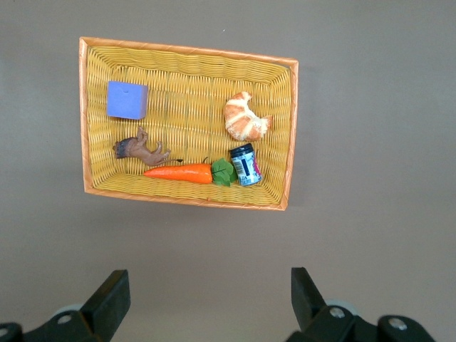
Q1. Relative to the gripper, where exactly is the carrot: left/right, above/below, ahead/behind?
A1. left 6 cm, then up 1 cm, then forward 39 cm

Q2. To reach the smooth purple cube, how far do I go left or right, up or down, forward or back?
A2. left 17 cm, then up 15 cm, then forward 35 cm

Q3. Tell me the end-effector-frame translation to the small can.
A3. right 4 cm, then up 5 cm, then forward 38 cm

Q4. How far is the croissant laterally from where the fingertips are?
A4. right 4 cm

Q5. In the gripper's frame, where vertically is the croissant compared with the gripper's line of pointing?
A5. up 11 cm

